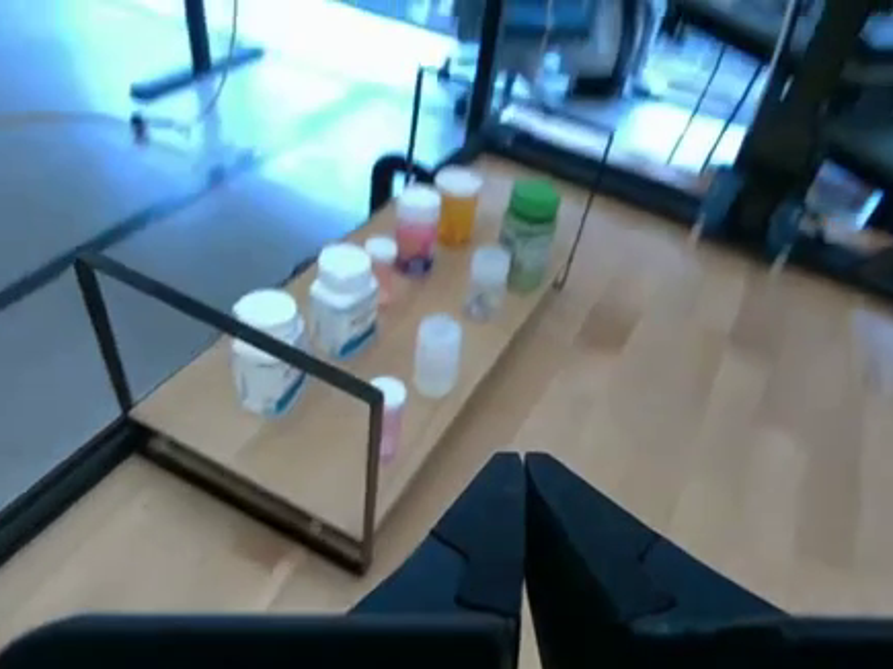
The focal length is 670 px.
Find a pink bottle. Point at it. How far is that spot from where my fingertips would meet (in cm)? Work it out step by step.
Where the fingertips would meet: pixel (520, 492), depth ≈ 11.0 cm
Pink bottle: pixel (419, 198), depth ≈ 58.0 cm
Ahead = object depth − fingertip depth = 58.0 − 11.0 = 47.0 cm
Right of the fingertips ≈ -4.4 cm
Down from the fingertips ≈ -17.4 cm
Straight-line distance = √(ahead² + right² + down²) = √(47.0² + (-4.4)² + (-17.4)²) = 50.3 cm
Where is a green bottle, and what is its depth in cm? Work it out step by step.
Position in the image: (532, 204)
Edges: (518, 292), (536, 179)
Size in the image = √((536 − 518)² + (292 − 179)²) = 114 px
Actual size ≈ 10.7 cm
Depth = focal length × actual size / size in the image = 670 × 10.7 / 114 = 62.9 cm
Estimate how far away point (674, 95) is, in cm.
229.0
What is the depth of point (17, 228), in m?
1.896
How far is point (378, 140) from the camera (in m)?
2.421
